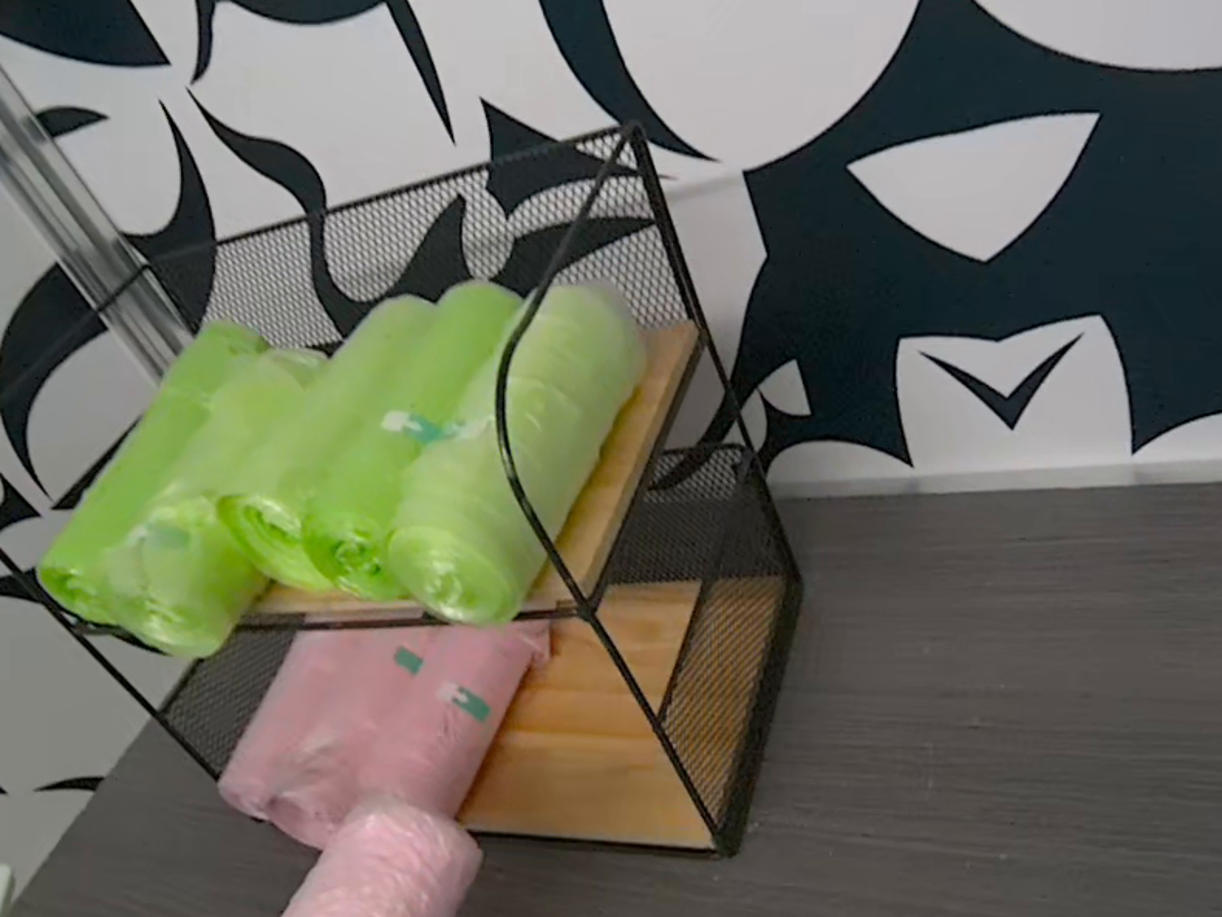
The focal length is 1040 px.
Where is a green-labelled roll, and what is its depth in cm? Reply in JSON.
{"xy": [356, 497], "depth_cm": 38.1}
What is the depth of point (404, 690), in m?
0.556
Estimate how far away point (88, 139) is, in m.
0.681
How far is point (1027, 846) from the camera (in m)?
0.427
